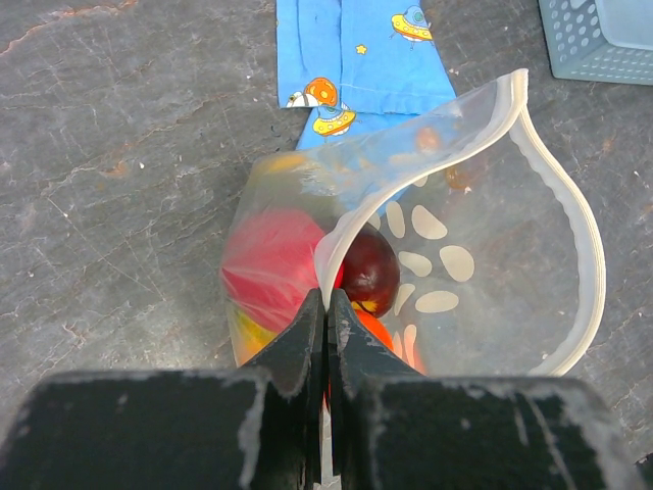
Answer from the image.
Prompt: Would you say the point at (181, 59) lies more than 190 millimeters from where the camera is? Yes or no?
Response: yes

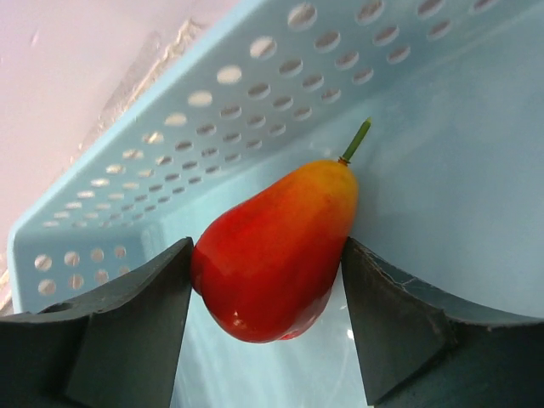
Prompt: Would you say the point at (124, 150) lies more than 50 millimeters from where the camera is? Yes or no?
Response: yes

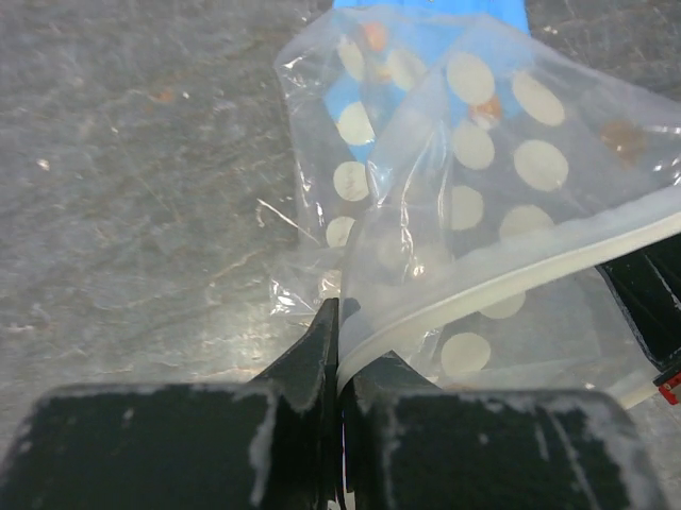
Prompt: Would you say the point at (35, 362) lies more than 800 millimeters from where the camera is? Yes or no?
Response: no

